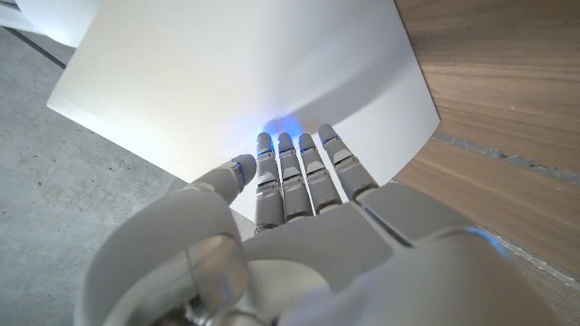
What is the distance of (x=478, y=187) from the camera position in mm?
310

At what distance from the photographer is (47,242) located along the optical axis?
78.2cm

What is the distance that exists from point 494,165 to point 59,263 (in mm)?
1360

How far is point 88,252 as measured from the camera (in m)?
0.87

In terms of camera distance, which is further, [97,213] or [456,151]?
[97,213]

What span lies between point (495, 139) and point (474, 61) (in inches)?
3.86

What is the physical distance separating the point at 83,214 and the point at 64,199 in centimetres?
8.2

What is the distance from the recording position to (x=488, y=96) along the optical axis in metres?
0.18

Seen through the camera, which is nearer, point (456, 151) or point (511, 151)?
point (511, 151)

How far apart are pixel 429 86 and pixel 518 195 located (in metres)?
0.19

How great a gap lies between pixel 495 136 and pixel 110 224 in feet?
3.96

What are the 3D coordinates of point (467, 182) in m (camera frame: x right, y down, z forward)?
(0.284, 0.021, 0.318)

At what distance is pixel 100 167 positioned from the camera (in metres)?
0.78

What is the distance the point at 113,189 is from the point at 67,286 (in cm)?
45.8

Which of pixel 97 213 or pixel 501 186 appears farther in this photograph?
pixel 97 213

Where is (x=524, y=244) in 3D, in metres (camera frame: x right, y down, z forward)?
(0.408, 0.120, 0.348)

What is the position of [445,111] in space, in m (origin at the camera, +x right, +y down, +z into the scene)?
(0.183, -0.059, 0.232)

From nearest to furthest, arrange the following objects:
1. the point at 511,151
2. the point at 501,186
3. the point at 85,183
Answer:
the point at 511,151 → the point at 501,186 → the point at 85,183

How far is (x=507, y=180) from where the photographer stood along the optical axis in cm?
25.2

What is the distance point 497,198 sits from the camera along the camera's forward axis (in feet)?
0.98

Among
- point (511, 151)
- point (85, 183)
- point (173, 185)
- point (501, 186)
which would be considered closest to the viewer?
point (511, 151)

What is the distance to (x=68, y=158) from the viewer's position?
0.72 m

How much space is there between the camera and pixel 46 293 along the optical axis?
84.5 cm
